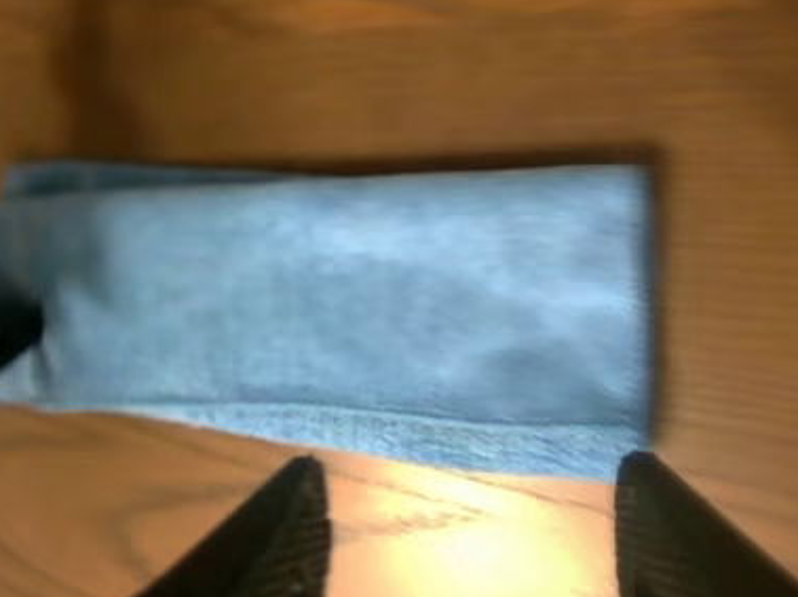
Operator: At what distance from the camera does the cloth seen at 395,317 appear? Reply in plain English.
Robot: The cloth seen at 395,317 lies at roughly 25.4 cm from the camera.
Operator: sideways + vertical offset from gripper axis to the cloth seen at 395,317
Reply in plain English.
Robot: To center the cloth seen at 395,317 on the tool axis, the gripper moves 2.5 cm left and 5.6 cm down.
